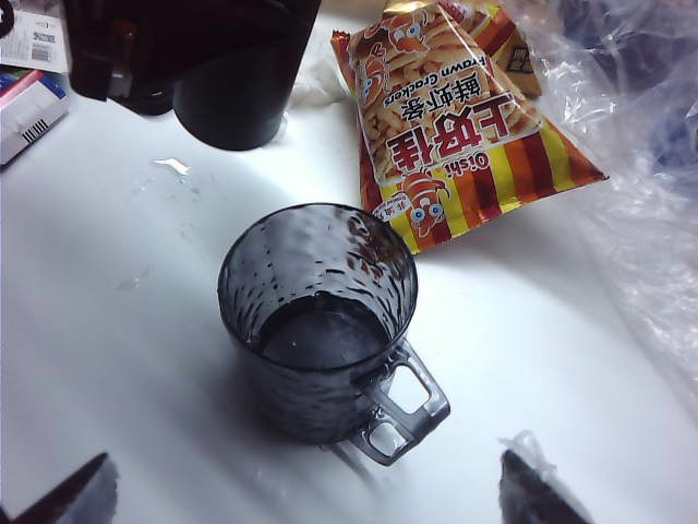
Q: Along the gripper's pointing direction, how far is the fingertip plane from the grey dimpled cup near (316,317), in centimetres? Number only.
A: 15.7
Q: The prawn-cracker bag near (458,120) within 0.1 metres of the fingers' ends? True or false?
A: false
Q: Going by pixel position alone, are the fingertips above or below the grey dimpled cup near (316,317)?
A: below
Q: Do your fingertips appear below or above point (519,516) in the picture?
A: above
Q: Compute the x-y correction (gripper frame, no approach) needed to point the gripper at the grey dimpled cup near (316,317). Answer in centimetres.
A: left: 1.6, down: 9.0
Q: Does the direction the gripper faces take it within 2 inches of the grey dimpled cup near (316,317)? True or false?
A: false
